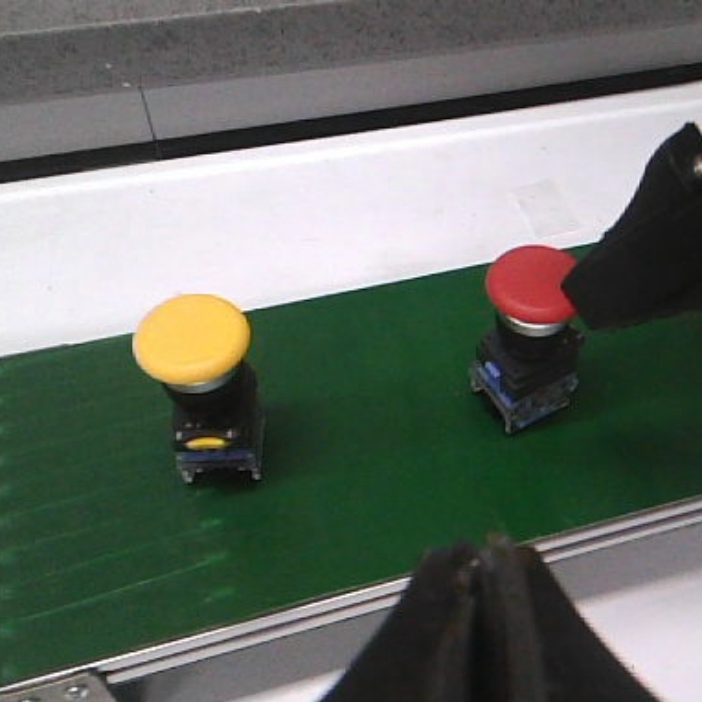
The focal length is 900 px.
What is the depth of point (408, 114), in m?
0.608
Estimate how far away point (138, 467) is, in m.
0.357
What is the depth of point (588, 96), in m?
0.636
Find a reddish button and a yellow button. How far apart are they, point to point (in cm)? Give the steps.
Reddish button: pixel (522, 283), depth ~ 32.3 cm
Yellow button: pixel (192, 339), depth ~ 29.3 cm
Offset in the image plane ~ 11.1 cm
Depth offset = 32.3 - 29.3 = 3.0 cm
Distance = sqrt(offset in the image plane**2 + depth offset**2) = sqrt(11.1**2 + 3.0**2) = 11.5 cm
